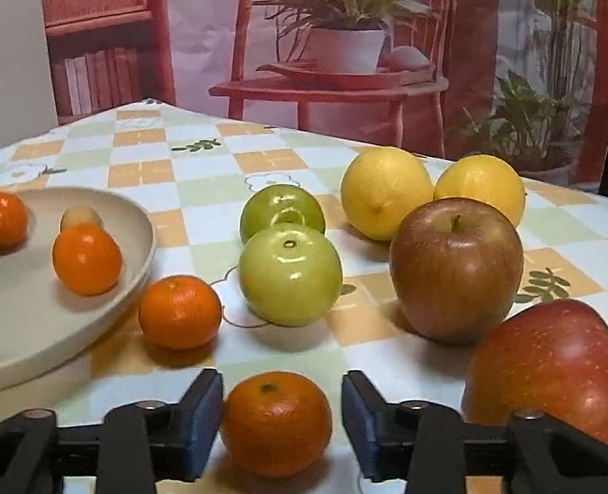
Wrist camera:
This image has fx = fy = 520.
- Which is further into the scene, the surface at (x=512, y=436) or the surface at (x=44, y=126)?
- the surface at (x=44, y=126)
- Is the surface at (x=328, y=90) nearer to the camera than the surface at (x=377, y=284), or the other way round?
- the surface at (x=377, y=284)
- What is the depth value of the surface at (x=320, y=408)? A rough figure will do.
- about 0.16 meters
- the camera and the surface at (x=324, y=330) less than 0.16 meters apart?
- no
